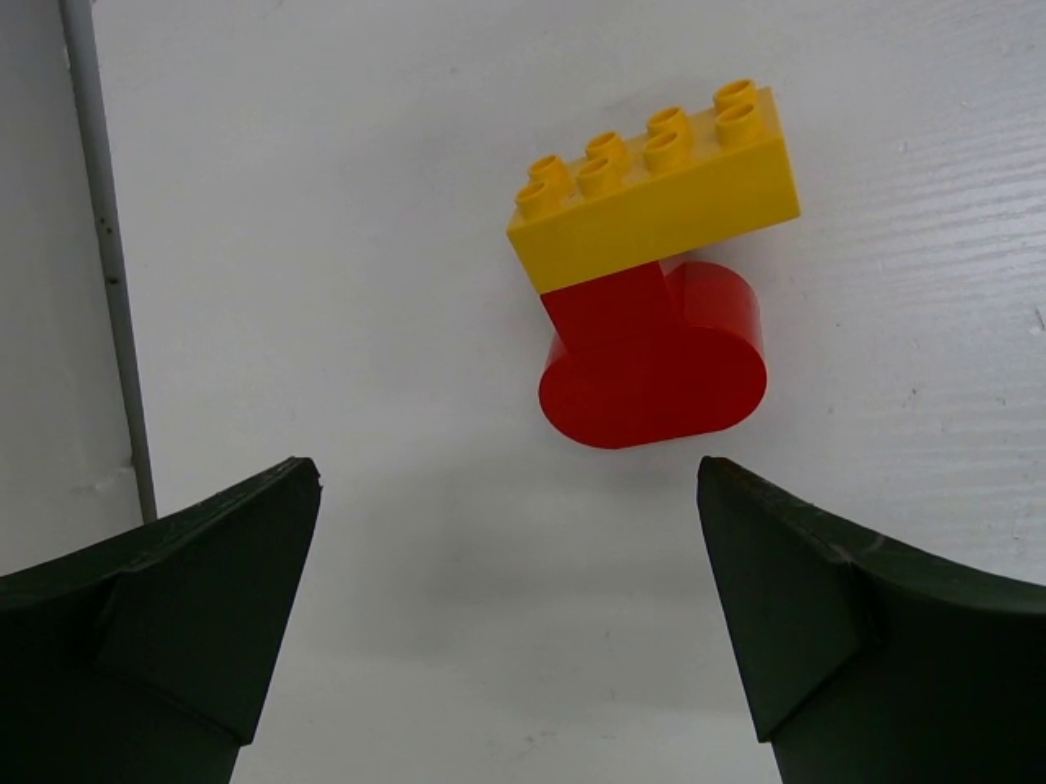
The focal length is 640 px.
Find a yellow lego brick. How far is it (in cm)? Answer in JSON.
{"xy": [706, 178], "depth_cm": 13.4}
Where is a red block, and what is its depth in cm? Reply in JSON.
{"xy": [677, 371], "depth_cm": 16.8}
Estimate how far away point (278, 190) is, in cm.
27.5
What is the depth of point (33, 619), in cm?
6.7
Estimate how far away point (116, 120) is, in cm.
31.7
